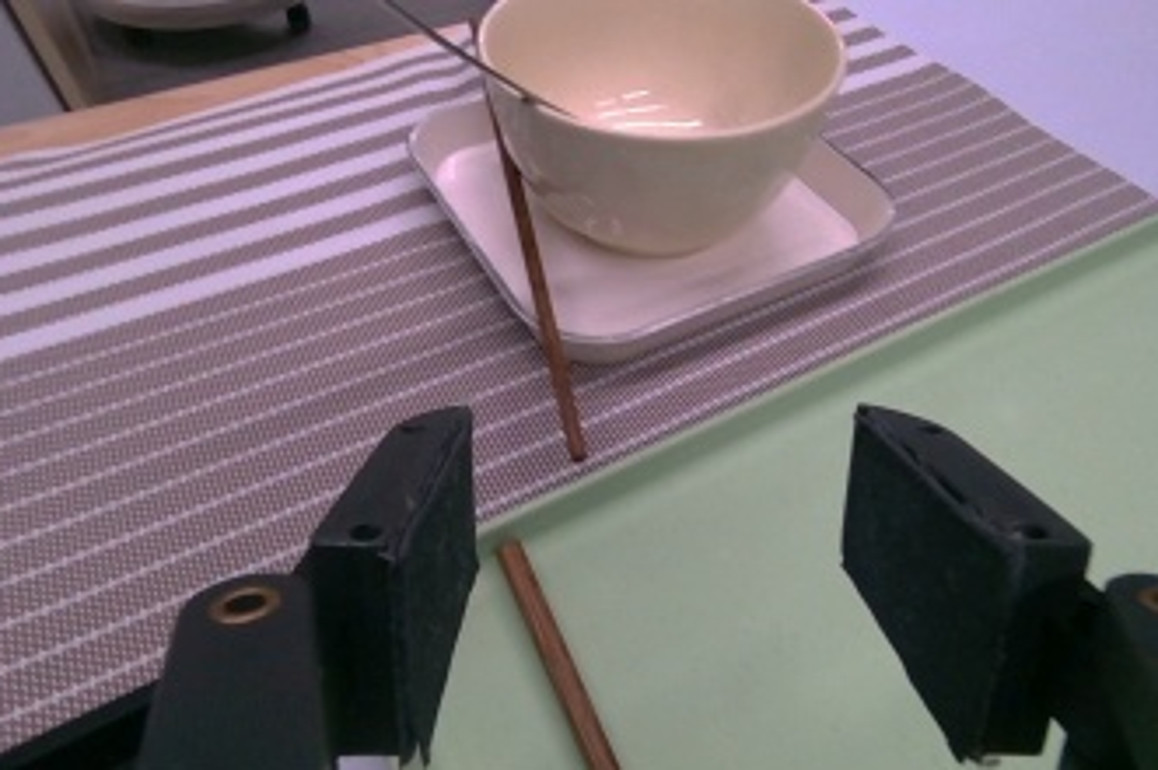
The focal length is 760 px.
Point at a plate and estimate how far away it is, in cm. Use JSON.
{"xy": [631, 302], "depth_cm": 26.5}
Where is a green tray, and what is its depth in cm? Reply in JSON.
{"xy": [1121, 376], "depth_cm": 24.7}
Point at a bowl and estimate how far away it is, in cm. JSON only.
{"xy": [694, 82], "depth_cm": 29.9}
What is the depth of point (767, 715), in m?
0.18
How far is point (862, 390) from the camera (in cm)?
24.1
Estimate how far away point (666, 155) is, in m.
0.22
